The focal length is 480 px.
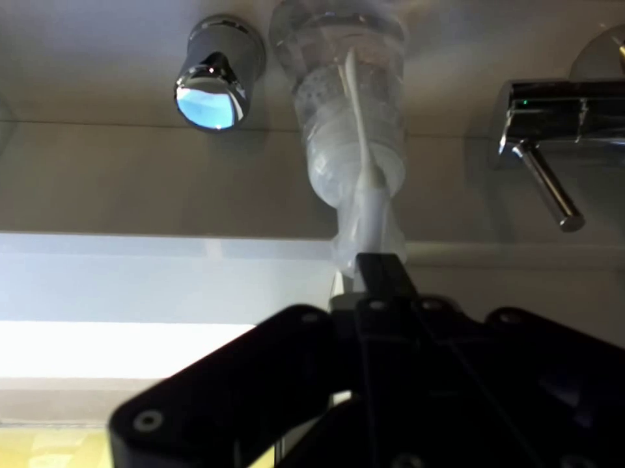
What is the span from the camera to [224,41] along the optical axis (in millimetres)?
264

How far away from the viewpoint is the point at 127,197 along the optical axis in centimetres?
28.4

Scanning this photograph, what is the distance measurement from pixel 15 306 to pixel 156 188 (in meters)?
0.13

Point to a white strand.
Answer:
(357,103)

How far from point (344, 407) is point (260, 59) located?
0.24 m

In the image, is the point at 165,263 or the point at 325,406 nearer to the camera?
the point at 325,406

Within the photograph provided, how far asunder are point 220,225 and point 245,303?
7.0cm

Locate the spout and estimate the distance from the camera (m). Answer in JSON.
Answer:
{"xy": [372, 198], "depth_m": 0.181}

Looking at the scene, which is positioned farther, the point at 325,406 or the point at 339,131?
the point at 339,131

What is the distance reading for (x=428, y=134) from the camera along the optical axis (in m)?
0.35

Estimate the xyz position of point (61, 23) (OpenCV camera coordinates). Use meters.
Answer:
(-0.147, -0.124, 0.274)

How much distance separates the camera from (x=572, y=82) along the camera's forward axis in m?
0.26

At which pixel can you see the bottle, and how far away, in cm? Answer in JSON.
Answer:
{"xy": [329, 130], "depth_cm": 20.6}

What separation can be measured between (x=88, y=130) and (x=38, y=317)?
0.444 feet

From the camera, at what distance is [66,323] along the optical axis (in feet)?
1.09

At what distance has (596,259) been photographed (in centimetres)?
30.0

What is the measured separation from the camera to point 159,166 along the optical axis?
305mm

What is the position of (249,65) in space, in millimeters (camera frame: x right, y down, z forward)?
(-36, -96, 272)

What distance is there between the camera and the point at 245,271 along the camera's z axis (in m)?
0.29
